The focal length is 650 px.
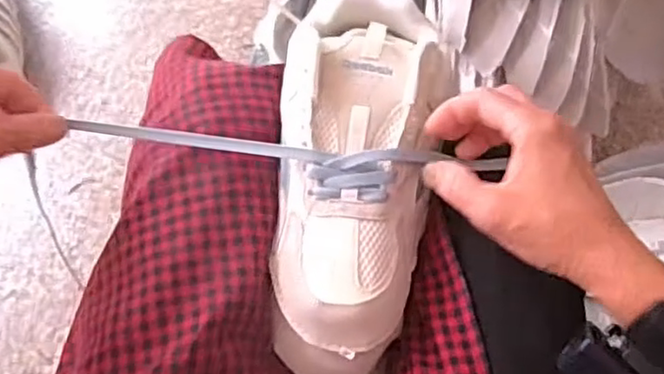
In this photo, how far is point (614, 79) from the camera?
40.63 inches

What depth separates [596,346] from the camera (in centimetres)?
36.1

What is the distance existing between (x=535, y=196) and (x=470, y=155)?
93mm

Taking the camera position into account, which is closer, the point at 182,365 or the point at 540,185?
the point at 540,185

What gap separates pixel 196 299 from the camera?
0.40m

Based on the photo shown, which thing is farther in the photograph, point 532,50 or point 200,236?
point 532,50

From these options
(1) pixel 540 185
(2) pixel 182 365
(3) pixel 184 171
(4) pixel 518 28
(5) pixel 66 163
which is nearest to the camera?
(1) pixel 540 185

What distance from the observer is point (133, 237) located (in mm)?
428

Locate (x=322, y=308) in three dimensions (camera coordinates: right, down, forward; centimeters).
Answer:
(-0.5, 7.3, 39.2)

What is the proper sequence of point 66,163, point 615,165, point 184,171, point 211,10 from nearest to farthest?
point 184,171 → point 615,165 → point 66,163 → point 211,10

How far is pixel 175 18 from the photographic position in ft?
3.61

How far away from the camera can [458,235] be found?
0.42 m

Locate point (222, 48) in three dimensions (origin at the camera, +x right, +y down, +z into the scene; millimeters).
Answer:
(-187, -238, 1144)

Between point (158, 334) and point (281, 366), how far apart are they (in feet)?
0.29

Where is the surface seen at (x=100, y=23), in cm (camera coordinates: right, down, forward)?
(-38.2, -27.0, 112.0)

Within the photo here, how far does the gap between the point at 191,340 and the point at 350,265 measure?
102mm

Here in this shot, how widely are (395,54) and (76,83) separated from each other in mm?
760

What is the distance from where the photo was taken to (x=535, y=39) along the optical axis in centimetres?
74.6

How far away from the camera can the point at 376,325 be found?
396mm

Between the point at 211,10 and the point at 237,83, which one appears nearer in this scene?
the point at 237,83

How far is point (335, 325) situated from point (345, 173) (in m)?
0.09

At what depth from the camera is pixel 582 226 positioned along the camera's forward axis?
13.14 inches

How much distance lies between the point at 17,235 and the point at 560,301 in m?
0.74
